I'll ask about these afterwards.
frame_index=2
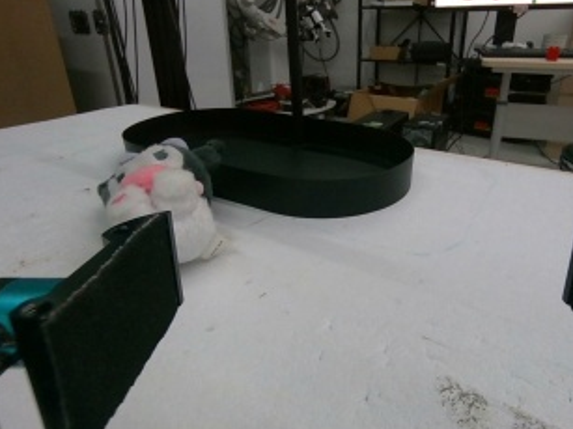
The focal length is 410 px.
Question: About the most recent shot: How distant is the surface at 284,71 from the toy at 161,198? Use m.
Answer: around 3.17 metres

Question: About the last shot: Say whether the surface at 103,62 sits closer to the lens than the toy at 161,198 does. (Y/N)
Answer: N

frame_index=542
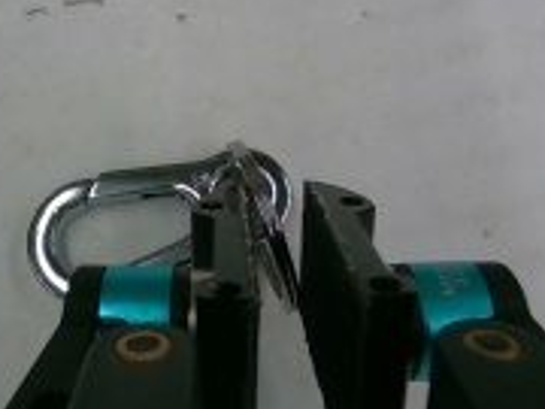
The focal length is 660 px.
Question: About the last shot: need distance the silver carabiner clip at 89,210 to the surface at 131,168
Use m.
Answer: around 0.01 metres

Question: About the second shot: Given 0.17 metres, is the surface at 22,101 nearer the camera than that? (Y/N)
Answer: Y

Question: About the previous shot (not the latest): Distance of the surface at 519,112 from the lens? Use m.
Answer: around 1.60 metres

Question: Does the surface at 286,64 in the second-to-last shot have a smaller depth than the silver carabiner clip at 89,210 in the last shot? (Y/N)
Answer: N

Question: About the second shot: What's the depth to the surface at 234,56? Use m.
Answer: around 0.13 metres

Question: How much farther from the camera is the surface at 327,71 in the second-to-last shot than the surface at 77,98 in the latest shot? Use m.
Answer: 3.28 metres

